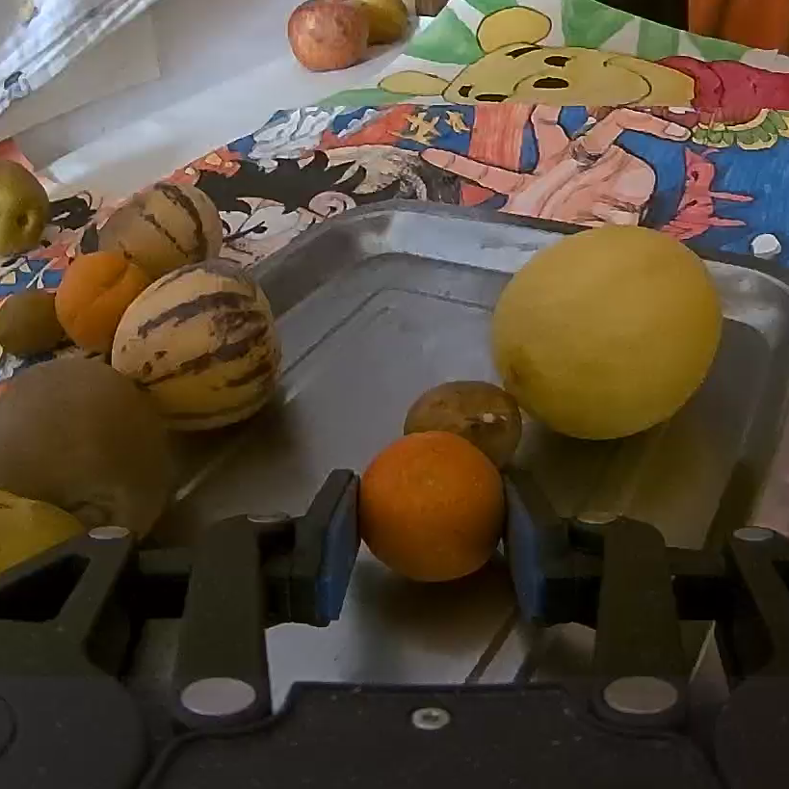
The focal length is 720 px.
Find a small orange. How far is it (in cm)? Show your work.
Position in the image: (431, 496)
Edges: (431, 432), (431, 581)
Size in the image = 581 - 432 = 149 px
Real size ≈ 2.8 cm
Depth = focal length * real size / size in the image = 720 * 2.8 / 149 = 13.5 cm
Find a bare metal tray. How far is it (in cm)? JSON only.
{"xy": [382, 297], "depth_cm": 26.1}
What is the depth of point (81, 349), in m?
0.258
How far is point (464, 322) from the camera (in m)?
0.243
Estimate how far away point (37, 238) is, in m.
0.326
